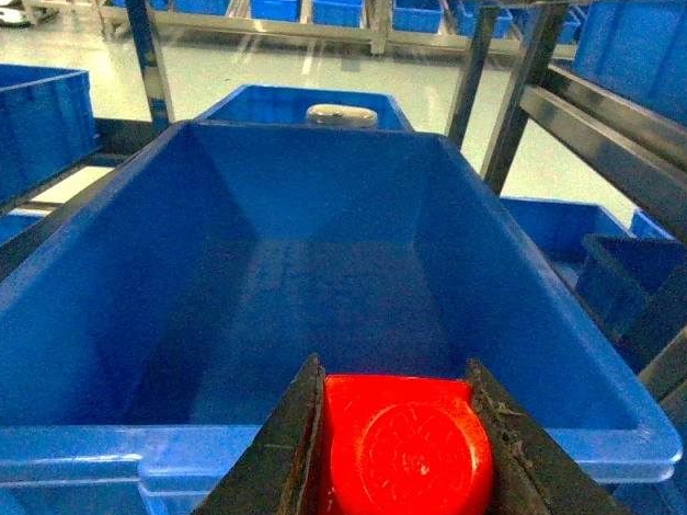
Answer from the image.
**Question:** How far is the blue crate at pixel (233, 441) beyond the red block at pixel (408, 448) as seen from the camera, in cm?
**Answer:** About 10.6 cm

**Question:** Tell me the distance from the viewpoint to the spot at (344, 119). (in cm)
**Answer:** About 80.9 cm

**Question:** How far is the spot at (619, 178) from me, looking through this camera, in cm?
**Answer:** About 58.0 cm

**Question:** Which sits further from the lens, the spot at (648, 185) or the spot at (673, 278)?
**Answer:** The spot at (648, 185)

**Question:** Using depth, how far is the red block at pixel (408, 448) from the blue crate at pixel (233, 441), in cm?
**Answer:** About 12.7 cm

